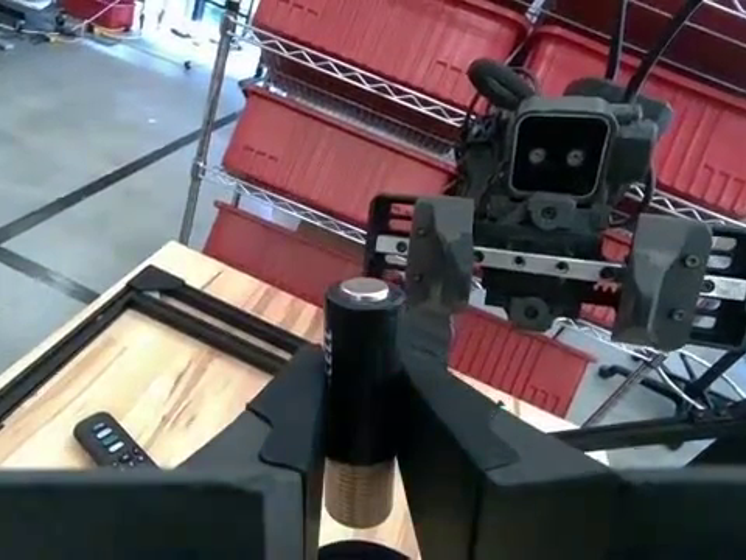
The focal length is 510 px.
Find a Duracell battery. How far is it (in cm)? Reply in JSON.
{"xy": [364, 302], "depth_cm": 8.8}
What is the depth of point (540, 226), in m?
0.279
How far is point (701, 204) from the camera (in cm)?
92.9
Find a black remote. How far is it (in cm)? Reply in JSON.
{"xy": [104, 441], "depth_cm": 51.4}
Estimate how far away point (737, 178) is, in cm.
90.8
